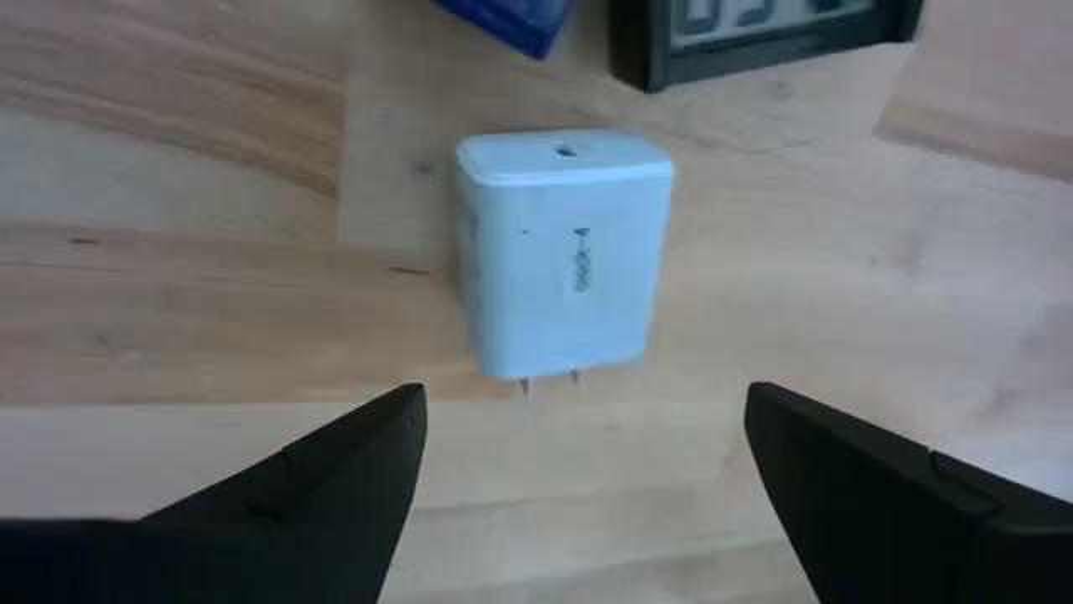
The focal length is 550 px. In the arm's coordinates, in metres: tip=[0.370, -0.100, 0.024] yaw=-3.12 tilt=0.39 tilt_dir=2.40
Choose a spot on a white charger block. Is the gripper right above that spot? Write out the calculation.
White charger block: pixel (567, 187)
Where the gripper would land: (581, 381)
Gap right in the image ≈ -0.004 m
Gap up in the image ≈ 0.043 m
Image right, in the arm's axes = (cos(yaw), sin(yaw)) = (cos(-3.12), sin(-3.12)) = (-1.000, -0.022)
Image up, in the arm's axes = (-sin(yaw), cos(yaw)) = (0.022, -1.000)
Move = gap right · image right + gap up · image up = -0.004 · (-1.000, -0.022) + 0.043 · (0.022, -1.000) = (0.005, -0.043) m
Goal = tip + move = (0.370, -0.100) + (0.005, -0.043) = (0.375, -0.143) m
Length of the move = √(0.005² + (-0.043)²) = 0.043 m
Lined up (within 0.02 m)? 0.043 ≥ 0.02, so no
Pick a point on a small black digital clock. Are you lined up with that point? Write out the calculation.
Small black digital clock: pixel (683, 41)
Where the gripper would land: (581, 381)
Gap right in the image ≈ 0.022 m
Gap up in the image ≈ 0.062 m
Image right, in the arm's axes = (cos(yaw), sin(yaw)) = (cos(-3.12), sin(-3.12)) = (-1.000, -0.022)
Image up, in the arm's axes = (-sin(yaw), cos(yaw)) = (0.022, -1.000)
Move = gap right · image right + gap up · image up = 0.022 · (-1.000, -0.022) + 0.062 · (0.022, -1.000) = (-0.021, -0.062) m
Goal = tip + move = (0.370, -0.100) + (-0.021, -0.062) = (0.349, -0.162) m
Length of the move = √((-0.021)² + (-0.062)²) = 0.065 m
Lined up (within 0.02 m)? 0.065 ≥ 0.02, so no
